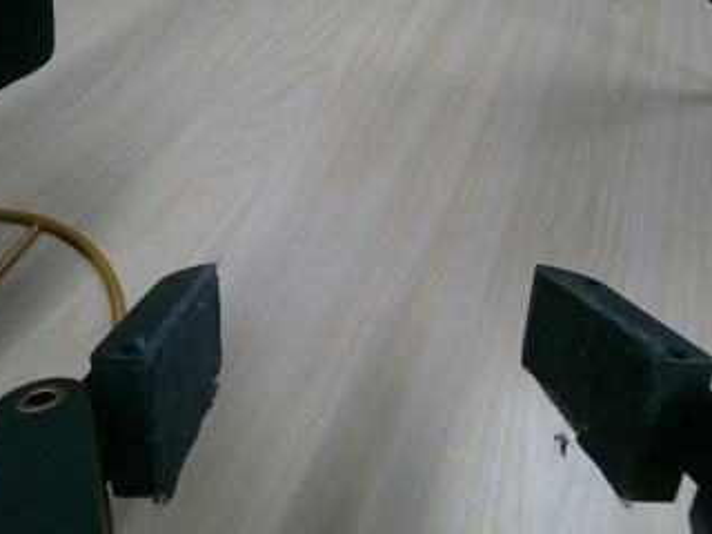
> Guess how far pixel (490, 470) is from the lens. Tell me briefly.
17.0 centimeters, roughly.
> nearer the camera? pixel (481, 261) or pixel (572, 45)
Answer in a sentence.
Pixel (481, 261) is nearer.
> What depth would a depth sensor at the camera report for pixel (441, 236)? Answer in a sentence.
It's about 22.9 centimeters away.
